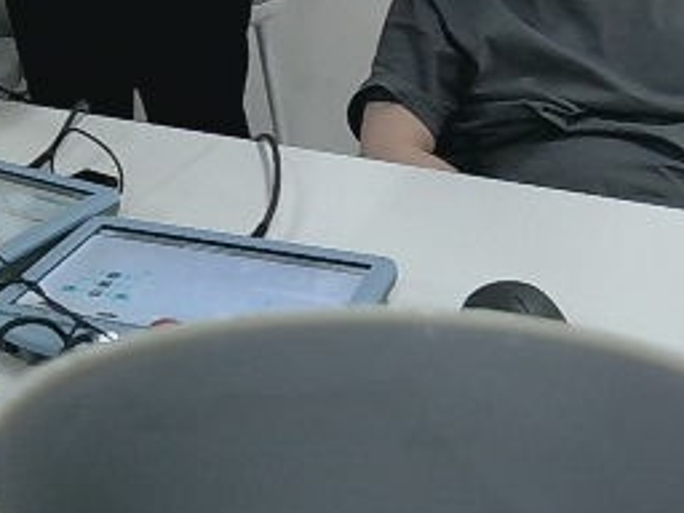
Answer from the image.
Who's closer to the camera, point (x=677, y=105) or point (x=645, y=268)?
point (x=645, y=268)
Tell me the distance from the viewpoint to point (x=570, y=482). I need it in centimetres.
14.8
please estimate depth for point (x=22, y=407)
I need it in centimetres.
13.0
Work out whether point (x=671, y=303) or point (x=113, y=17) is the more distant one.
point (x=113, y=17)
Determine whether point (x=503, y=378) is positioned at a distance of less than 32 cm from the camera. Reply YES or NO.
YES
